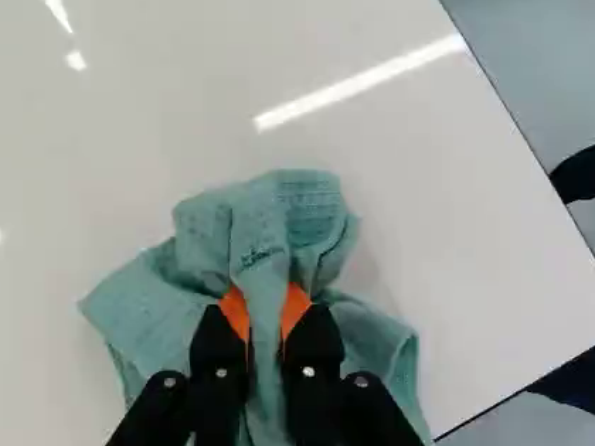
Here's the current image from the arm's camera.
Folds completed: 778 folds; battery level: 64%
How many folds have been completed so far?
778 folds
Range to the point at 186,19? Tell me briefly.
240 mm from the camera.
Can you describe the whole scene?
A black gripper with orange parts at its fingertips is at a crumpled blue-green cloth on a glossy white surface. Bright streaks of light reflect off the surface, and a grey area with some dark shapes is visible beyond its edge on the right.
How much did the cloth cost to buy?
I can't tell the cloth's price from the photo.
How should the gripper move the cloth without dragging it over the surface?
Pinch it firmly and lift straight up.
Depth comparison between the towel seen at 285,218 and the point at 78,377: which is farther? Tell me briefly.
That's the point at 78,377.
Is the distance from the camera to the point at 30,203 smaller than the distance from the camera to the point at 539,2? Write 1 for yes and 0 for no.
1
